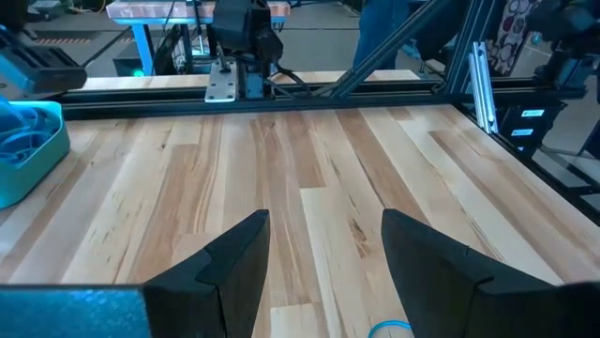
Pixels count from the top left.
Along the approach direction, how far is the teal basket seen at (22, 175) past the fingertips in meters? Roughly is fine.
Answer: Around 0.21 metres
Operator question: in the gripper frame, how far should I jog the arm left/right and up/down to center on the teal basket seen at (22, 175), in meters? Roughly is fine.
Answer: Left: 0.32 metres, down: 0.06 metres
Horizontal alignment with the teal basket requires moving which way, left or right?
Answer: Left
